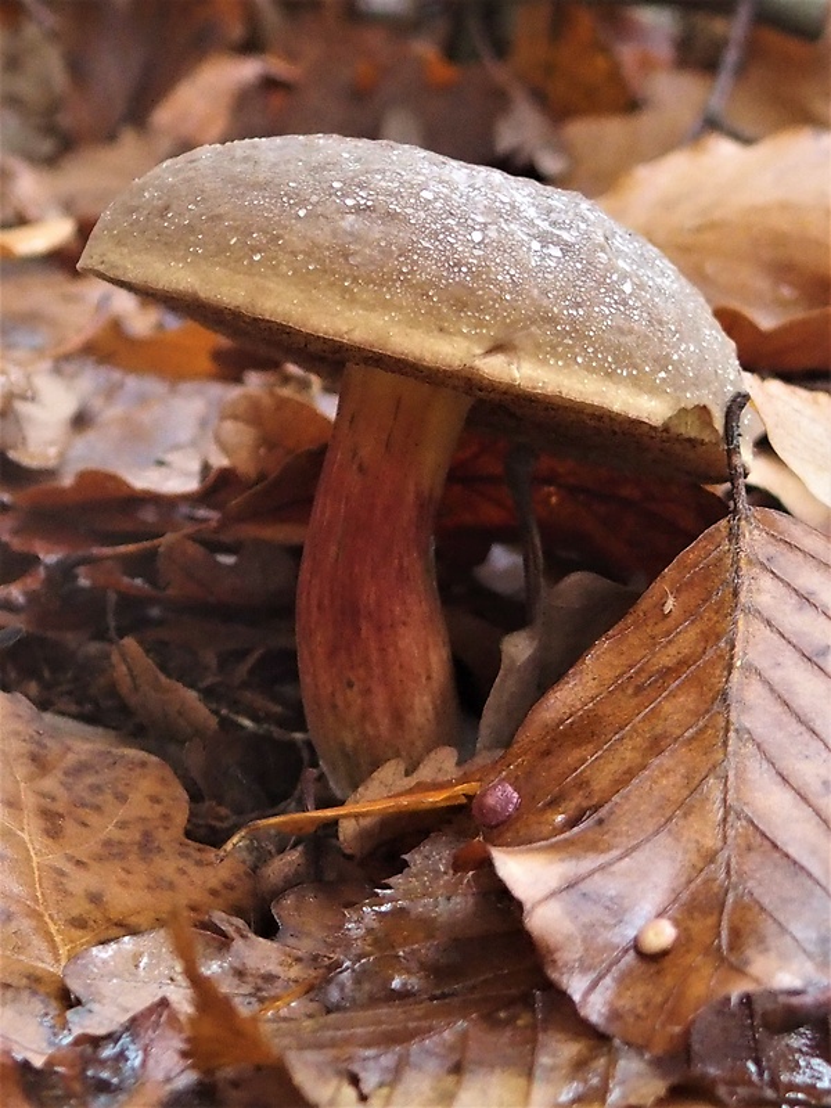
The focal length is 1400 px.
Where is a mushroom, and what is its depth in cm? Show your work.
Pixel: (418, 369)
Endpoints: (335, 136), (457, 734)
Span in the image = √((457 − 335)² + (734 − 136)²) = 610 px
Real span ≈ 5.8 cm
Distance = focal length × real span / span in the image = 1400 × 5.8 / 610 = 13.3 cm
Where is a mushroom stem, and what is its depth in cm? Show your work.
Pixel: (380, 582)
Endpoints: (351, 790), (388, 374)
Span in the image = √((388 − 351)² + (790 − 374)²) = 418 px
Real span ≈ 4.6 cm
Distance = focal length × real span / span in the image = 1400 × 4.6 / 418 = 15.4 cm
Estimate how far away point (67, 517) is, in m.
0.182
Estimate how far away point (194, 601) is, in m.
0.174
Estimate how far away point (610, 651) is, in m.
0.134
